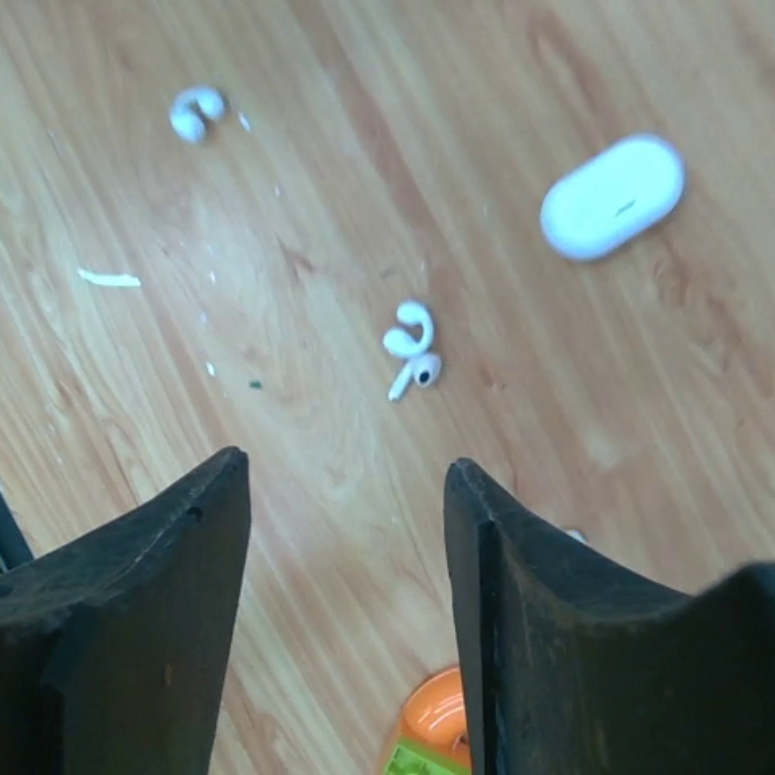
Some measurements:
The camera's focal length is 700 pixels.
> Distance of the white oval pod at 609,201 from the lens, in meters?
The depth of the white oval pod at 609,201 is 0.309 meters.
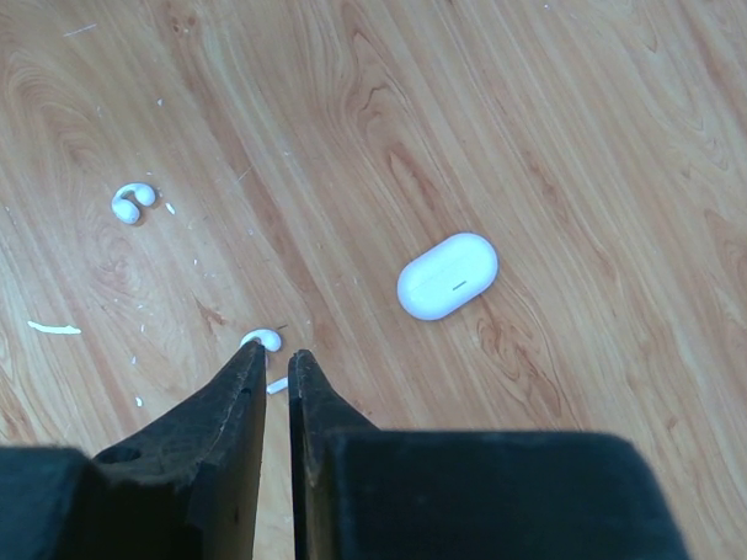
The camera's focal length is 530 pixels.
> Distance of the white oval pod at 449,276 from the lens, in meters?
The depth of the white oval pod at 449,276 is 0.324 meters.
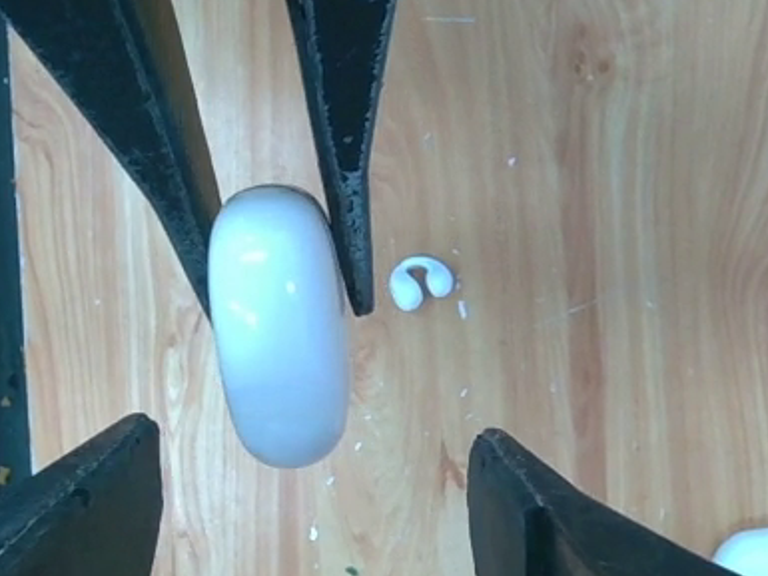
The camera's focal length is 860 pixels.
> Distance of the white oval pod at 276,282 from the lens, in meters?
The depth of the white oval pod at 276,282 is 0.147 meters.
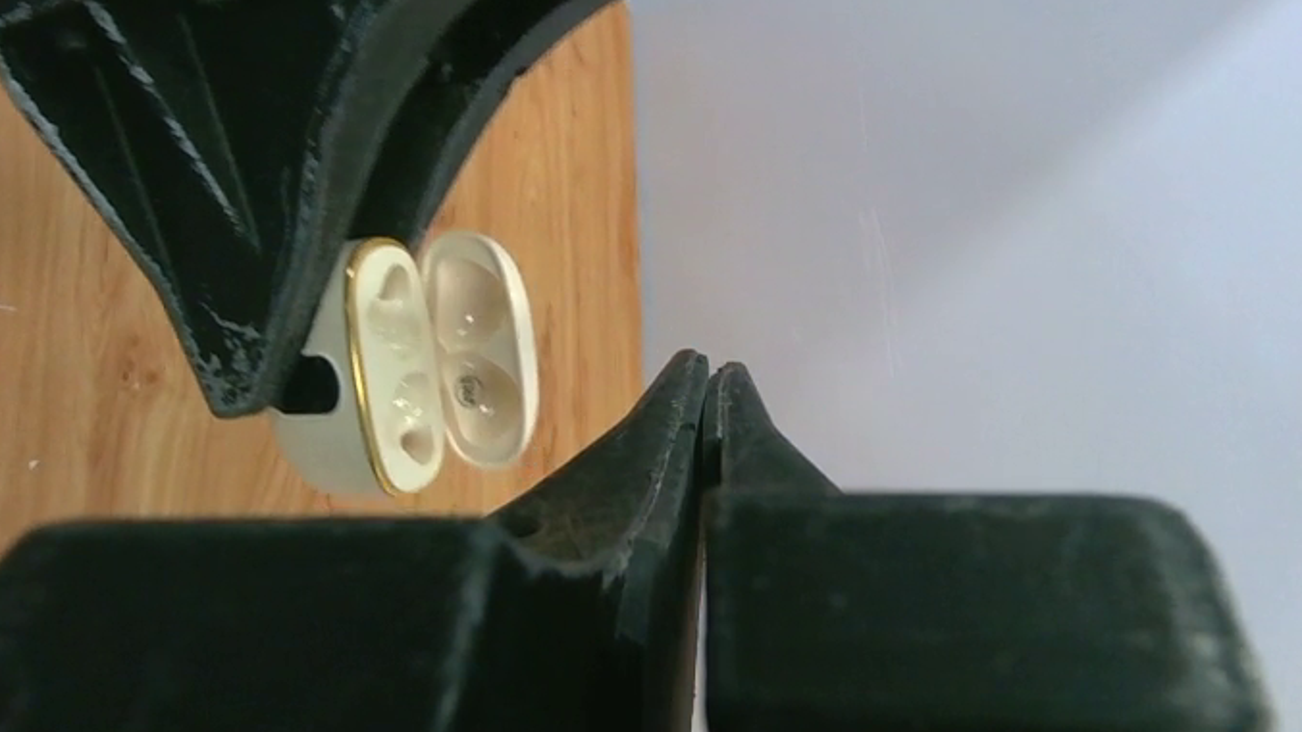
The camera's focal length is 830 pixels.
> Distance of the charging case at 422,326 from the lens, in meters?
The depth of the charging case at 422,326 is 0.175 meters.
